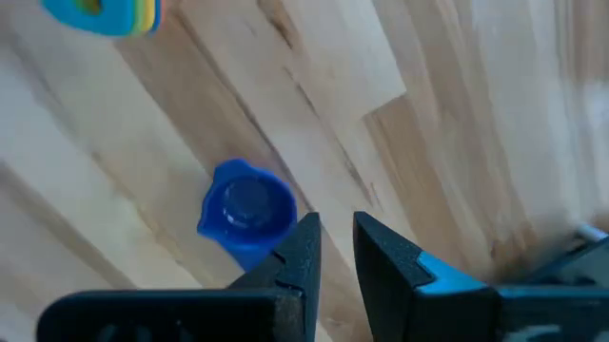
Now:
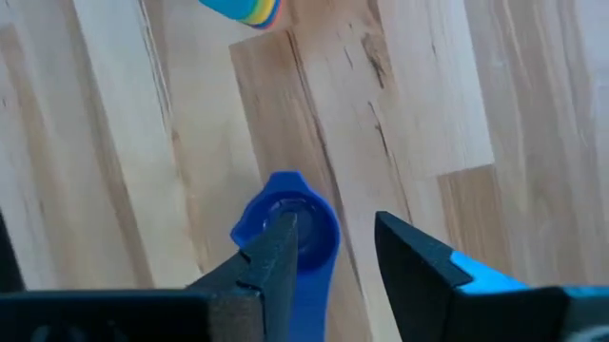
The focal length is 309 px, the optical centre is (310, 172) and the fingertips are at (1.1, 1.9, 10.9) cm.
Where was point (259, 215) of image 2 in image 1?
[216, 204]
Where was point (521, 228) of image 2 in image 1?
[437, 138]
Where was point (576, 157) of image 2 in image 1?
[467, 66]
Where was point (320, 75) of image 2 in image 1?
[224, 49]
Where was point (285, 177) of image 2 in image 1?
[231, 165]
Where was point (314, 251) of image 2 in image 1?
[270, 221]
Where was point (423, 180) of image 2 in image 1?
[353, 126]
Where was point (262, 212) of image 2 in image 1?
[218, 201]
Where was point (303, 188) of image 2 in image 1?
[251, 172]
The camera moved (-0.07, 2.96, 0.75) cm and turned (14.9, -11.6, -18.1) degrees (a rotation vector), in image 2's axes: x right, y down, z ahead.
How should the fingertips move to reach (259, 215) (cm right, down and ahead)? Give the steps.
In image 1: (216, 204)
Lens distortion: small
Without the rotation = (216, 204) rotated by (-14.9, 11.6, 18.1) degrees = (260, 263)
Parallax in y = 263 - 215 = 48 px
Pixels from centre = 263 - 172 = 91 px
Depth = (focal length · move down - pixels from centre · move ahead) / parallax = (309 · 2.96 - 91 · 0.75) / 48 = (914.64 - 68.25) / 48 = 846.39 / 48 = 17.6 cm
Right of the camera = (x - centre x) · depth / focal length = (259 - 310) · 17.6 / 309 = -2.9 cm
Down from the camera = (y - centre y) · depth / focal length = (215 - 172) · 17.6 / 309 = 2.4 cm
From the fingertips = (right, down, depth) - fingertips = (-2.9, 2.4, 17.6) - (1.1, 1.9, 10.9) = (-4.0, 0.5, 6.7) cm
Would the fingertips close on that exact spot? no
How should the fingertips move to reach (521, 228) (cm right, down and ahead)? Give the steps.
In image 1: (437, 138)
Lens distortion: small
Without the rotation = (437, 138) rotated by (-14.9, 11.6, 18.1) degrees = (513, 277)
Parallax in y = 277 - 228 = 49 px
Pixels from centre = 277 - 172 = 105 px
Depth = (focal length · move down - pixels from centre · move ahead) / parallax = (309 · 2.96 - 105 · 0.75) / 49 = (914.64 - 78.75) / 49 = 835.89 / 49 = 17.1 cm
Right of the camera ≈ 11.8 cm
Down from the camera ≈ 3.2 cm
From the fingertips = (right, down, depth) - fingertips = (11.8, 3.2, 17.1) - (1.1, 1.9, 10.9) = (10.7, 1.3, 6.2) cm
Would the fingertips close on that exact spot? no
